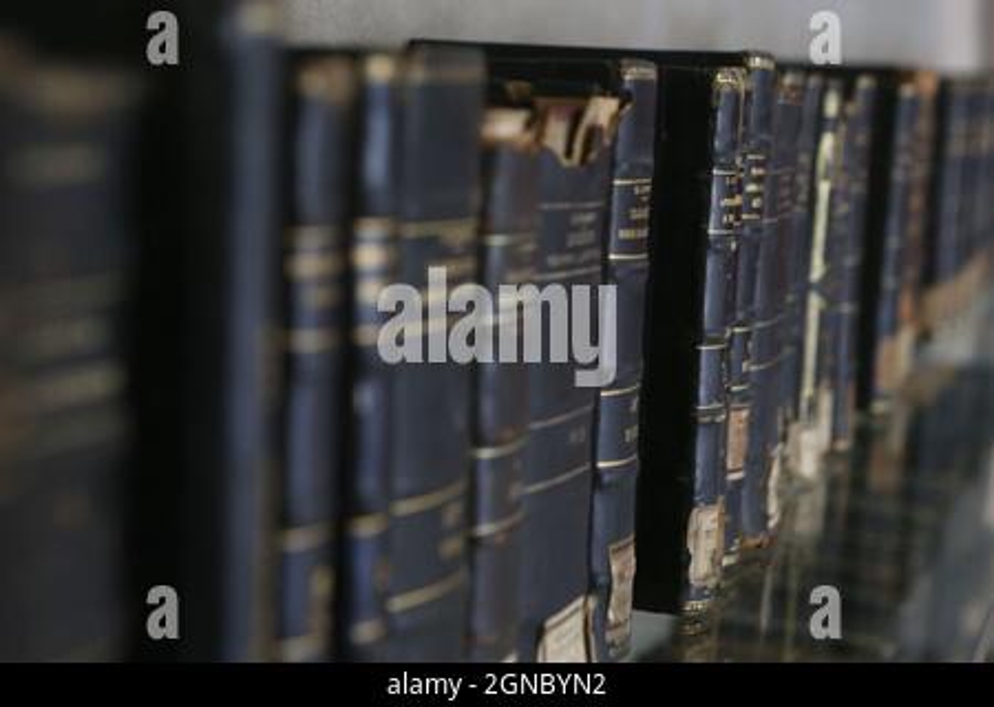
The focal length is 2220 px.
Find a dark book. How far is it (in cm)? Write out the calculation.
Pixel: (434, 370)
Endpoints: (425, 657), (442, 47)
Apparent size = √((442 - 425)² + (657 - 47)²) = 610 px
Real size ≈ 24.0 cm
Distance from the camera = focal length · real size / apparent size = 2220 · 24.0 / 610 = 87.3 cm
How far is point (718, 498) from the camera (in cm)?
118.7
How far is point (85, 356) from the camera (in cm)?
76.8
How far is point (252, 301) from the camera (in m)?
0.793
